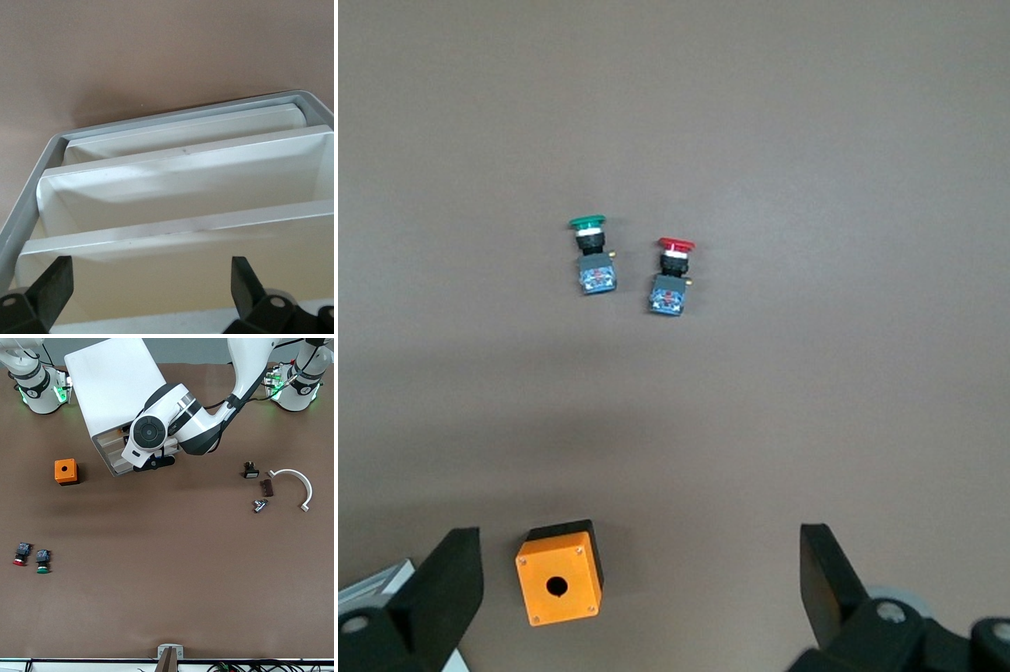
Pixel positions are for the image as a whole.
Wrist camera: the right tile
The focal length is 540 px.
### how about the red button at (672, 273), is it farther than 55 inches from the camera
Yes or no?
No

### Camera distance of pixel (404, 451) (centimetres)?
About 60.1 centimetres

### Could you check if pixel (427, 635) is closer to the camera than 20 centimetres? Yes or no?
Yes

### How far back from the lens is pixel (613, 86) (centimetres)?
About 56.0 centimetres

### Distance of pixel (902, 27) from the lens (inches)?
About 21.9 inches

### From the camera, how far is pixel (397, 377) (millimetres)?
About 591 millimetres

